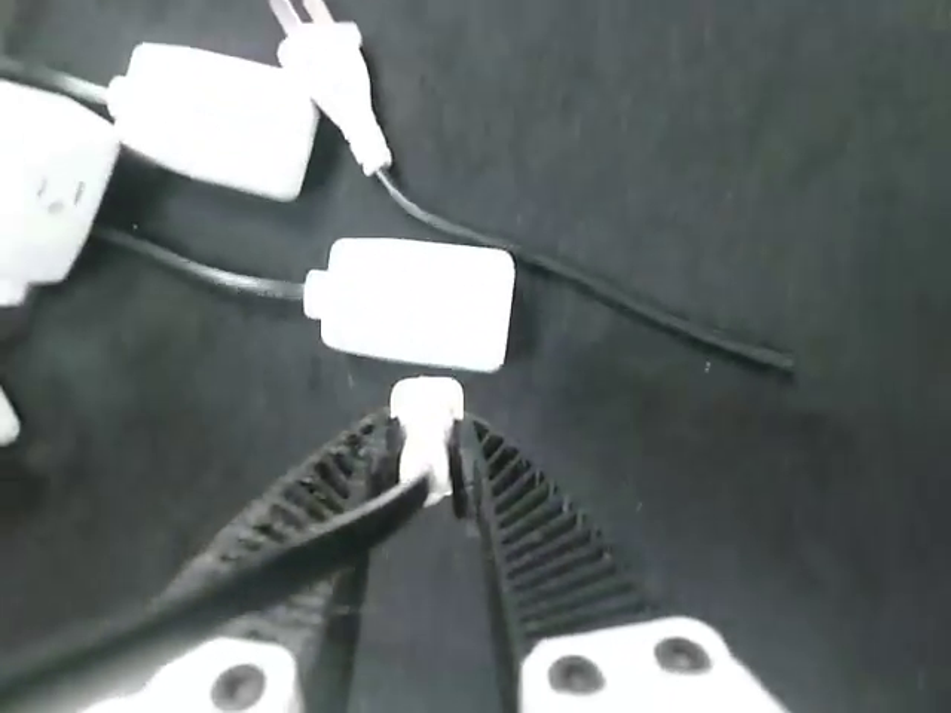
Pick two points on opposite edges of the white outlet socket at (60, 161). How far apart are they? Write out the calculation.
True size ~ 5.0 cm
Edge pixels: (60, 95), (60, 280)
Size in pixels = 280 - 95 = 185 px
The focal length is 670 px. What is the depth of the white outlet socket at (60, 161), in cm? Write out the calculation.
Depth = focal length * true size / size in pixels = 670 * 5.0 / 185 = 18.1 cm
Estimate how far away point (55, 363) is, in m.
0.207
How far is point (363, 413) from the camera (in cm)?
19.8
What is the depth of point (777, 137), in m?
0.195
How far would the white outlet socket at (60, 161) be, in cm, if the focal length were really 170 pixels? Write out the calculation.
Depth = focal length * true size / size in pixels = 170 * 5.0 / 185 = 4.6 cm
